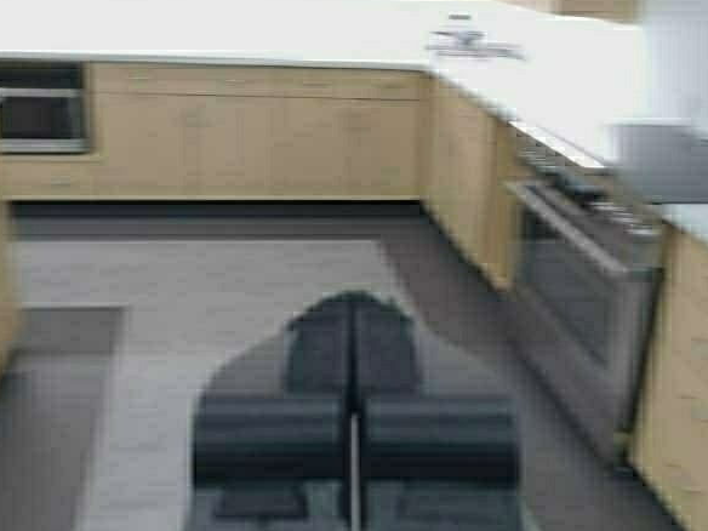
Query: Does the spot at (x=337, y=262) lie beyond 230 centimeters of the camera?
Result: yes
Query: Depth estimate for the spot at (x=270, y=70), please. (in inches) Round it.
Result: 144 inches
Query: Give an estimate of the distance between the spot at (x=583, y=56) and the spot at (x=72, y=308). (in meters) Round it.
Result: 2.35 meters
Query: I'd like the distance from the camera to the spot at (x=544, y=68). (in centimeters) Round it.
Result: 382 centimeters
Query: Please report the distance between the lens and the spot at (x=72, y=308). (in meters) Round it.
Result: 2.93 meters
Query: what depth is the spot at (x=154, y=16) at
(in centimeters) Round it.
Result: 377 centimeters
